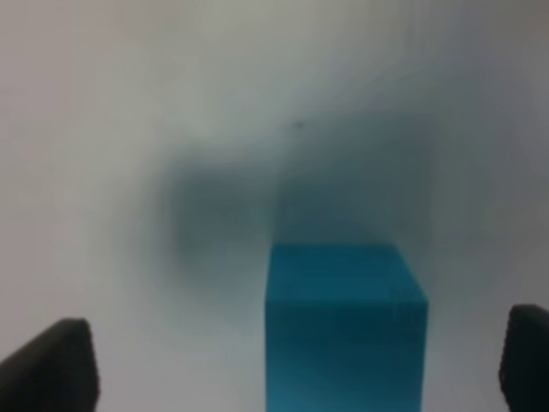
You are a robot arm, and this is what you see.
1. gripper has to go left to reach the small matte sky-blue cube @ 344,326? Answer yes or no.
No.
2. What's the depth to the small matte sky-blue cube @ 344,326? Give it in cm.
12.8 centimeters.
